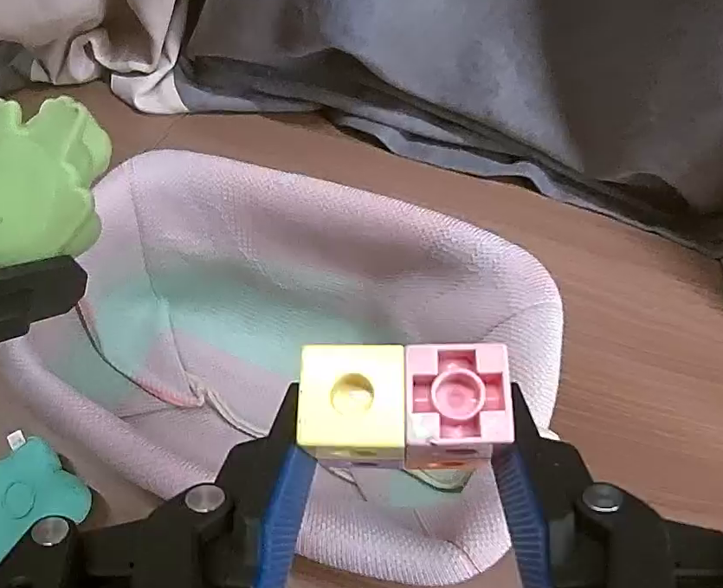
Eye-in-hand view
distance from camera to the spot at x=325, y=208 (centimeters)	24
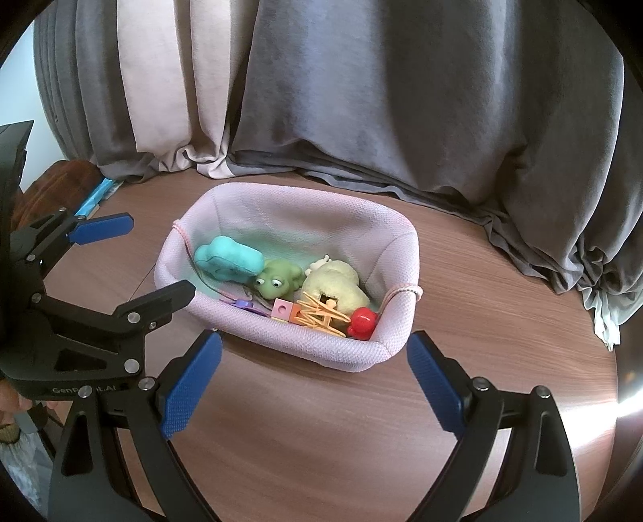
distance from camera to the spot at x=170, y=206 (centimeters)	43
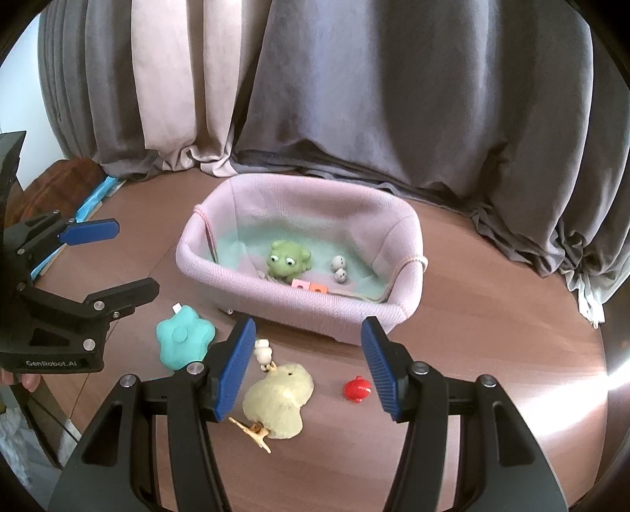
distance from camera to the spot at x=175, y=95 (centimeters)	33
